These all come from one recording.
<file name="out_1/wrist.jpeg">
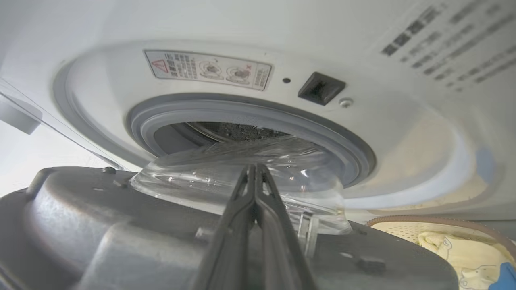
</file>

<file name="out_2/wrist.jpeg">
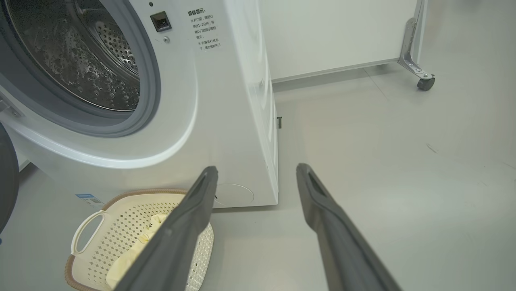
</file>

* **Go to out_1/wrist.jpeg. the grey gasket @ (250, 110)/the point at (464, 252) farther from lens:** the point at (464, 252)
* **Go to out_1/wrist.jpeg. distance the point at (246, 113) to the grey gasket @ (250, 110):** 0.5 cm
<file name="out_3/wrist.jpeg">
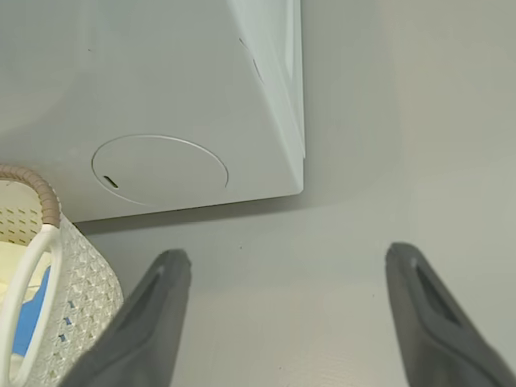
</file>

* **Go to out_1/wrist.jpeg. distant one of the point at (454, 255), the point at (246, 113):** the point at (454, 255)
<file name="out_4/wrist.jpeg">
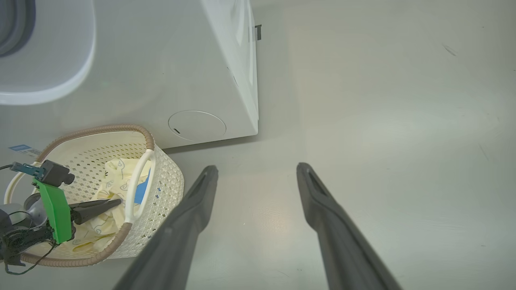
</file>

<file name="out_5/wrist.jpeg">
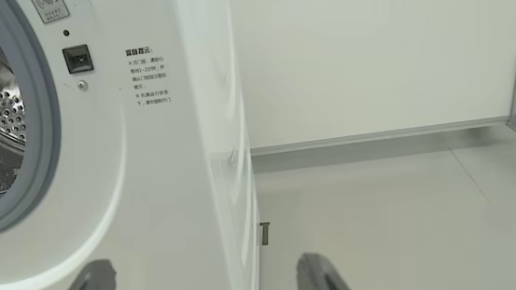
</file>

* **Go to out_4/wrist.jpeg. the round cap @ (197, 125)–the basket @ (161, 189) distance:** 12.9 cm
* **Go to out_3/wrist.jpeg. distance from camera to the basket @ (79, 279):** 35.8 cm
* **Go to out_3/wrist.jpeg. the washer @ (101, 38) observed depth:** 28.5 cm
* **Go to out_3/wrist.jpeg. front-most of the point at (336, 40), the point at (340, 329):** the point at (340, 329)
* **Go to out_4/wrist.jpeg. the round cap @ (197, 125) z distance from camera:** 37.9 cm
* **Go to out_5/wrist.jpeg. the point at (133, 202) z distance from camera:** 42.8 cm
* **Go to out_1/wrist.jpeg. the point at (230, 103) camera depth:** 14.1 cm
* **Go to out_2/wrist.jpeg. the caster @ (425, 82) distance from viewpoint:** 76.7 cm
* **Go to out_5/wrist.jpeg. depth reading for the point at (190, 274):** 46.4 cm
